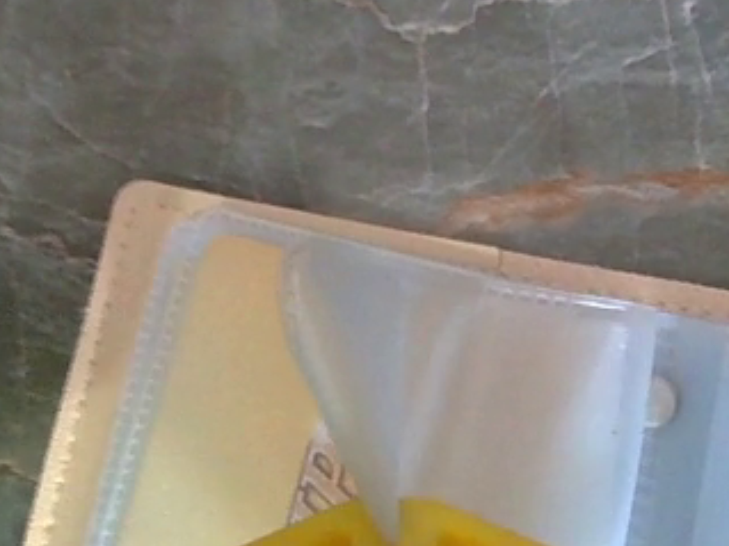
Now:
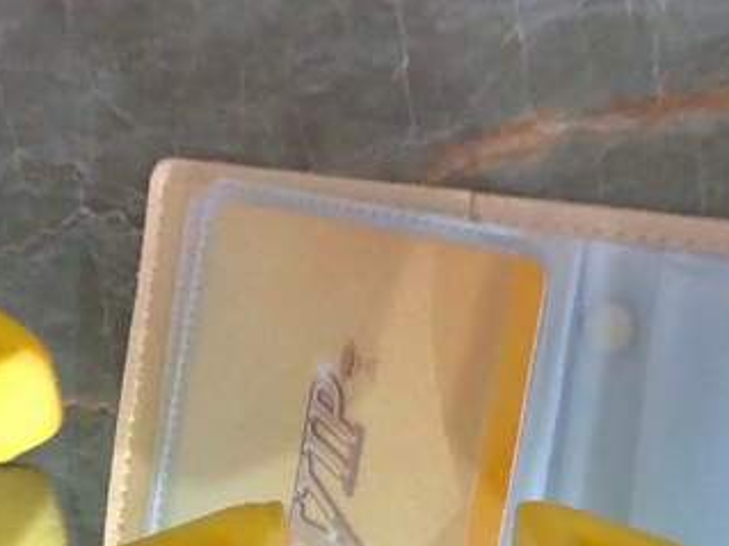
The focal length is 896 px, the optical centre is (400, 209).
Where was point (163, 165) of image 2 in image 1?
[132, 187]
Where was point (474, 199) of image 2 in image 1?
[501, 256]
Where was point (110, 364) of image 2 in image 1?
[22, 413]
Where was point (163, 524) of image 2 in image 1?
out of view
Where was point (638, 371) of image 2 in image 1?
[677, 447]
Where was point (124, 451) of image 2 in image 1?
[45, 518]
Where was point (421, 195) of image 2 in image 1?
[436, 247]
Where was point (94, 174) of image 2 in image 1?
[24, 191]
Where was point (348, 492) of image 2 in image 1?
out of view
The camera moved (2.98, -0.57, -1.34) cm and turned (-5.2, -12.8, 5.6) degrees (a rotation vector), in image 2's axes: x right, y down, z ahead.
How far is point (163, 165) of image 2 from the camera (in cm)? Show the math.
Match in image 1: (132, 187)
Lens distortion: small
Corrected for the turn = (132, 187) rotated by (5.2, 12.8, -5.6) degrees = (334, 123)
Shift in x = 334 - 163 = 171 px
Pixels from centre = 334 - 400 = -66 px
Depth = (focal length * move right - pixels from centre * move ahead) / shift = (896 * 2.98 - (-66) * (-1.34)) / 171 = (2670.08 - 88.44) / 171 = 2581.64 / 171 = 15.1 cm
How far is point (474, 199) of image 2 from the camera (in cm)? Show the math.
Match in image 1: (501, 256)
Lens distortion: small
Corrected for the turn = (501, 256) rotated by (5.2, 12.8, -5.6) degrees = (713, 154)
Shift in x = 713 - 474 = 239 px
Pixels from centre = 713 - 400 = 313 px
Depth = (focal length * move right - pixels from centre * move ahead) / shift = (896 * 2.98 - 313 * (-1.34)) / 239 = (2670.08 - (-419.42)) / 239 = 3089.5 / 239 = 12.9 cm
